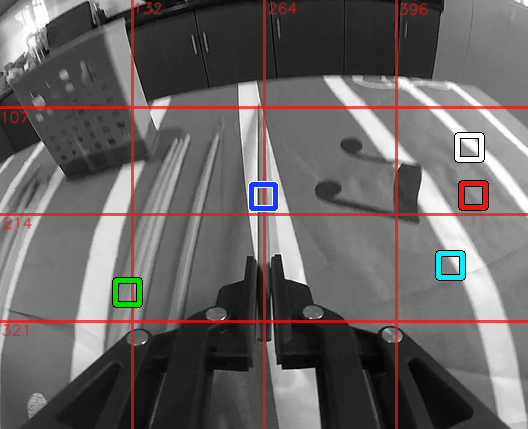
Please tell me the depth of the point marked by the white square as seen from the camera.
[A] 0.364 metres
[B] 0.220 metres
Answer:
B
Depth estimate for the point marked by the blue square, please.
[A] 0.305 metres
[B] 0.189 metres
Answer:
B
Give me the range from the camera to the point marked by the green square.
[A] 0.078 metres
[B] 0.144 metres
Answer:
B
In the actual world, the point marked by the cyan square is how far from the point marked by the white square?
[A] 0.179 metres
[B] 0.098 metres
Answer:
A
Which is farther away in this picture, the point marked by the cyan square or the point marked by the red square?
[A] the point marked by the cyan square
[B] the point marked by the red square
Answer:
B
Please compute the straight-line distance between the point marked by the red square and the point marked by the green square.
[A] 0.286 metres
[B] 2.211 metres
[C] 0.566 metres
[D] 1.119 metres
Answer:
A
